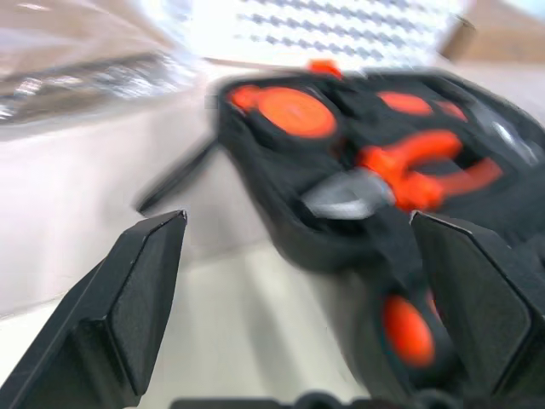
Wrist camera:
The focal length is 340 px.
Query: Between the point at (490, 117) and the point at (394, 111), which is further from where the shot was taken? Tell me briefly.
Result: The point at (490, 117), it's more distant.
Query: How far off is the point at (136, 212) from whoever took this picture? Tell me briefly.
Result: 16.7 cm.
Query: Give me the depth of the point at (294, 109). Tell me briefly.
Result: Maybe 19.8 cm.
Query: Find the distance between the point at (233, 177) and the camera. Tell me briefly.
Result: 20.0 cm, roughly.
